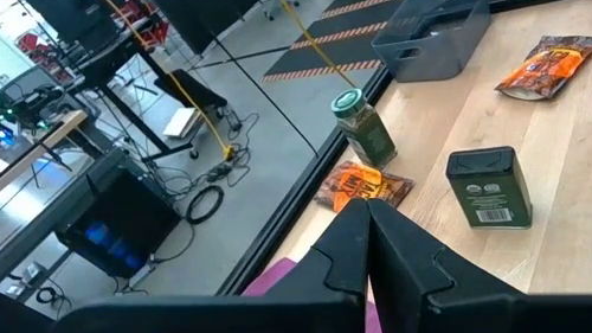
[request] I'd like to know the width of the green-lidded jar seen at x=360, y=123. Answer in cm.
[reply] approx. 4.9 cm
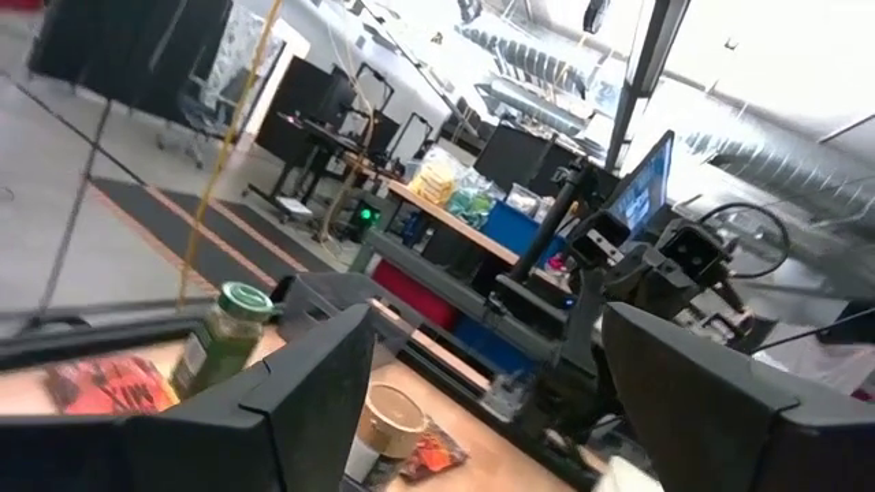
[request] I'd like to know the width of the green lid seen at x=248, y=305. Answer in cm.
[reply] approx. 4.6 cm
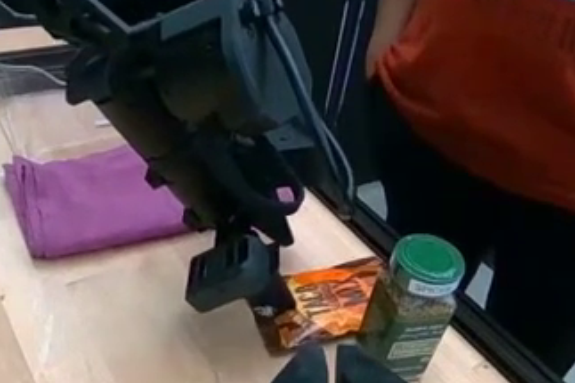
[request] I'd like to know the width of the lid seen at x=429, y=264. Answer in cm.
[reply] approx. 4.4 cm
